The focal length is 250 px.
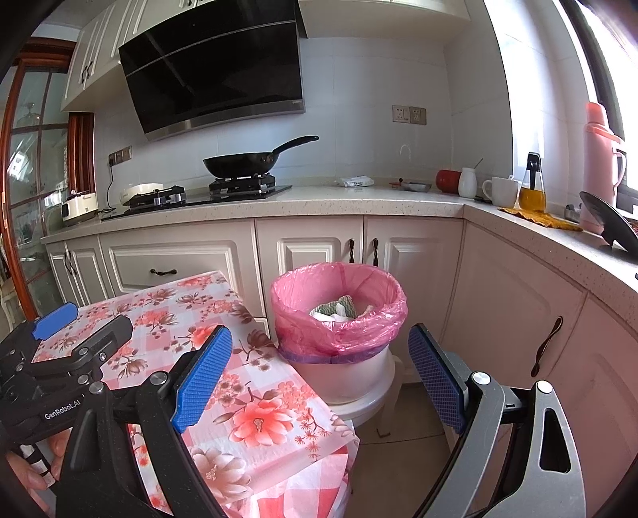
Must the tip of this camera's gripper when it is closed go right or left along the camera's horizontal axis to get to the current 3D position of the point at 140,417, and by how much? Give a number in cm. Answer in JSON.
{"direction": "left", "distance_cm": 5.9}

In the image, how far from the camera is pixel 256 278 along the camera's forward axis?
2.353 feet

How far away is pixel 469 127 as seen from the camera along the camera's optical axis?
808 mm

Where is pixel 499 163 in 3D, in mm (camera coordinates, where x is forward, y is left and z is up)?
(655, -637, 359)

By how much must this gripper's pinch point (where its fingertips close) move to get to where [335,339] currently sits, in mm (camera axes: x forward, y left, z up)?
(211, -19, -72)

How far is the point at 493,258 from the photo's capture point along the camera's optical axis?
471 millimetres

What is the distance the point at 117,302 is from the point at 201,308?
0.298 m

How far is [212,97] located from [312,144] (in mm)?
546

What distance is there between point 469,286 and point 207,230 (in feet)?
2.536

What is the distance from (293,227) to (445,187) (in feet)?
2.139

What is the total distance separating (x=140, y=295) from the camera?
55.5 centimetres

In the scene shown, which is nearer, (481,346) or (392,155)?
(481,346)

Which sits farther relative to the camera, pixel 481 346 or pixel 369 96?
pixel 369 96

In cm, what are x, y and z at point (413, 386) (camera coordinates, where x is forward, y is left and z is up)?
(96.5, -42.3, -56.1)

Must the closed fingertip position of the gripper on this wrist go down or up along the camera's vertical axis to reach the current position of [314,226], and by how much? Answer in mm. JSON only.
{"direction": "up", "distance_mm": 133}

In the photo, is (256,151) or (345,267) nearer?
(345,267)

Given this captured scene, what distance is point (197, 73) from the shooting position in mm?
759

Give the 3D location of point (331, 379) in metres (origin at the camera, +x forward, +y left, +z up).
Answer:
(0.383, -0.017, -0.196)

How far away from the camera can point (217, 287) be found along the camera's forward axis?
1.981 feet

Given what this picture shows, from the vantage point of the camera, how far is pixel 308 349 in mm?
360

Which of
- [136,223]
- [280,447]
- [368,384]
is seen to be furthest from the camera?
[136,223]

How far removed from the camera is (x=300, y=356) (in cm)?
35.4

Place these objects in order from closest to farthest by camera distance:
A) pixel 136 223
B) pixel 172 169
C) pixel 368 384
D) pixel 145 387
pixel 145 387 → pixel 368 384 → pixel 136 223 → pixel 172 169

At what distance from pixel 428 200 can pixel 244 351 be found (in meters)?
0.573

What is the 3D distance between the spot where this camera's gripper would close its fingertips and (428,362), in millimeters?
58

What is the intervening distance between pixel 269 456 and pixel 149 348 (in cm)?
31.1

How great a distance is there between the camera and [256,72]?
2.612 ft
